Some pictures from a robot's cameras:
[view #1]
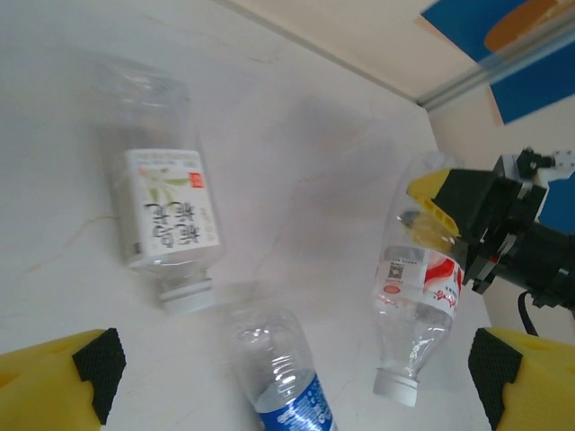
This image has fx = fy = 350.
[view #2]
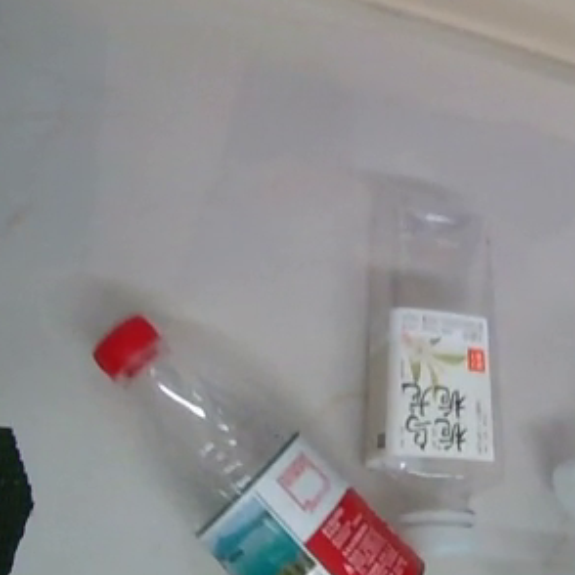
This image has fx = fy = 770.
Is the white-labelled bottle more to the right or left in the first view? left
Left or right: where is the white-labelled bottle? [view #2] right
